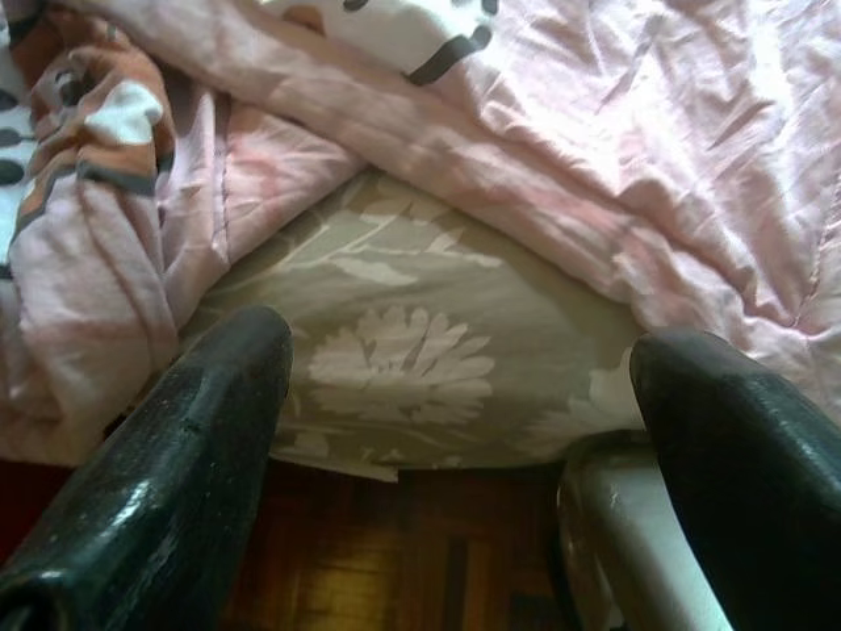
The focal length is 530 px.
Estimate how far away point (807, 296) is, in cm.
24.4
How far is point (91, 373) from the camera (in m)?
0.256
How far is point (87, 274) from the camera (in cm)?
25.1
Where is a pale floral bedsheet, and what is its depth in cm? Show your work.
Pixel: (448, 349)
Opposite edges: (245, 260), (564, 448)
Span in the image = sqrt((564 - 245)^2 + (448 - 260)^2) = 370 px
Physical span ≈ 22.0 cm
Depth = focal length * physical span / span in the image = 530 * 22.0 / 370 = 31.5 cm
